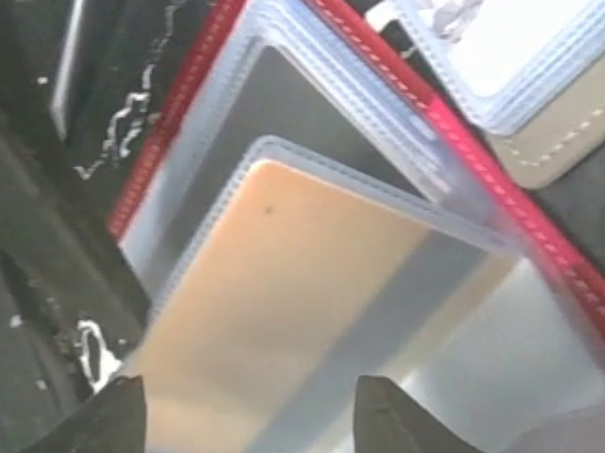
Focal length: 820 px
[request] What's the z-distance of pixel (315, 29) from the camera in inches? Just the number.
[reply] 6.8
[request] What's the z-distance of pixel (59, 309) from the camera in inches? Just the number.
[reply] 11.2
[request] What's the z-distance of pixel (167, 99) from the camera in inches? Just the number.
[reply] 9.0
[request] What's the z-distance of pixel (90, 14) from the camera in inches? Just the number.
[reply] 9.6
